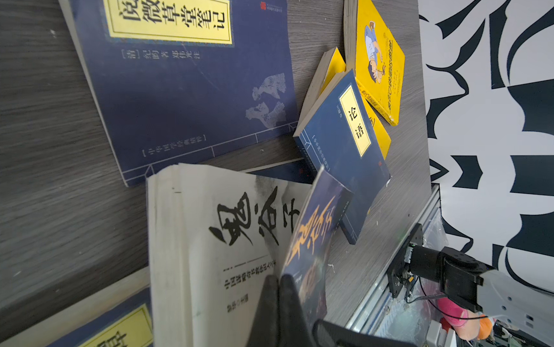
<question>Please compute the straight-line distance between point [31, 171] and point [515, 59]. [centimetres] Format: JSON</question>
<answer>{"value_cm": 83.1}</answer>
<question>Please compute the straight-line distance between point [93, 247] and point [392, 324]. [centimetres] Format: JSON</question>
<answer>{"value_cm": 56.6}</answer>
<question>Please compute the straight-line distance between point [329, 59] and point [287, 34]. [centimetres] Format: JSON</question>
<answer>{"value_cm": 7.8}</answer>
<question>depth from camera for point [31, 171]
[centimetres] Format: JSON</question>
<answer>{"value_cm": 12.6}</answer>
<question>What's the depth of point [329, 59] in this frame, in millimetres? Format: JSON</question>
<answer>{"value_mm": 284}</answer>
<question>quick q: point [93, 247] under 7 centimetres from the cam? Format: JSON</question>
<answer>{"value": false}</answer>
